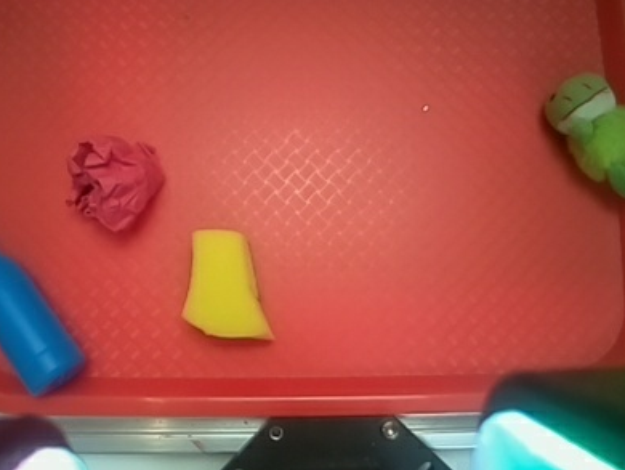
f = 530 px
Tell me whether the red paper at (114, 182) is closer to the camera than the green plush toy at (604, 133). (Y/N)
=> Y
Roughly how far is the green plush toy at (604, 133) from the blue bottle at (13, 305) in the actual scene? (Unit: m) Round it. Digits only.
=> 0.32
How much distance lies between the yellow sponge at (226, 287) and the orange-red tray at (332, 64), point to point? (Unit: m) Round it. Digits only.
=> 0.14
